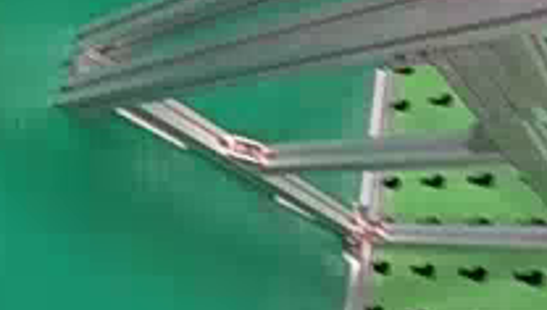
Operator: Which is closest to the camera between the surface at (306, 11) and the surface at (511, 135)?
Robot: the surface at (306, 11)
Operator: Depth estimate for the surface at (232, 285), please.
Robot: ~19.4 inches
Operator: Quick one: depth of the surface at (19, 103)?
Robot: ~13.4 inches
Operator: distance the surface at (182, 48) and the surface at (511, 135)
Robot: ~7.4 inches
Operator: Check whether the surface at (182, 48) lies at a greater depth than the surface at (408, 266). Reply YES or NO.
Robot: NO
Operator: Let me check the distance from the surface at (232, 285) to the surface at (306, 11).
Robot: ~12.0 inches
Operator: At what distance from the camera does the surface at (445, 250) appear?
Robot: ~23.9 inches
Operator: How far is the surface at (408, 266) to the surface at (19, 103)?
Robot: ~17.6 inches
